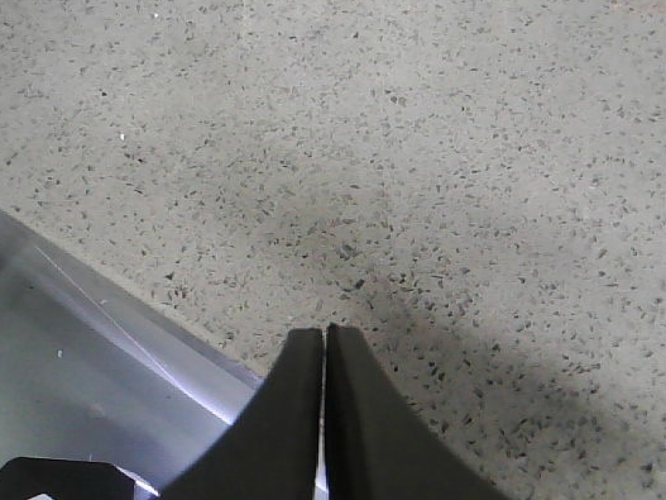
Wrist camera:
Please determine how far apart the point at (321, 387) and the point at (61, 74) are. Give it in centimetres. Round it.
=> Looks like 22 centimetres.
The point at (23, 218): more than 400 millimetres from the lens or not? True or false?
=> false
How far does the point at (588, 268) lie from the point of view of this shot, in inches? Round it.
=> It's about 8 inches away.
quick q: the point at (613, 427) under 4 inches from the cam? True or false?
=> false
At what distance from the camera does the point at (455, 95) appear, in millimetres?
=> It's 248 millimetres away.
